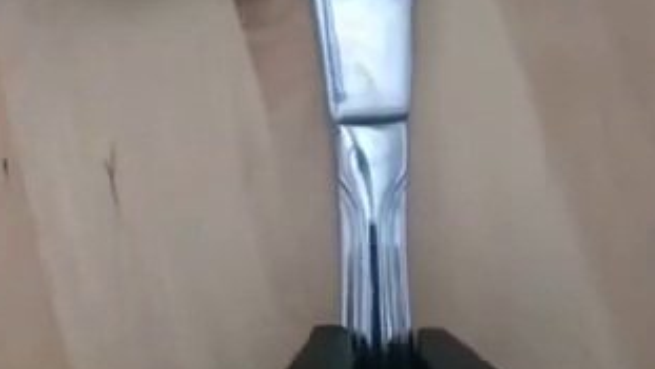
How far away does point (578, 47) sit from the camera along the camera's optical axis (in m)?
0.093

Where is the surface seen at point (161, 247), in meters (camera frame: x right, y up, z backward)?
(-0.023, -0.009, -0.092)

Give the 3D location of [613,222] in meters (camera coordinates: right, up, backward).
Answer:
(0.038, -0.005, -0.090)

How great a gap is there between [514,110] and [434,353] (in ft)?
0.112

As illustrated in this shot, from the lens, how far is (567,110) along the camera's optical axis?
0.092m

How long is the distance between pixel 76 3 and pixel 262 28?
0.026m

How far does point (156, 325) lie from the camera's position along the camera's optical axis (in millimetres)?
91

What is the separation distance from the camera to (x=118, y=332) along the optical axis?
0.090 metres

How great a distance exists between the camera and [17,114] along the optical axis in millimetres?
94

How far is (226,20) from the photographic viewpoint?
98mm

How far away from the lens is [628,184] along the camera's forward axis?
0.091m

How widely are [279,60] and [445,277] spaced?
38 mm

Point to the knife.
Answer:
(365, 26)

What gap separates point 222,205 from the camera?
93mm

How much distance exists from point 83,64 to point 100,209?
0.020 m
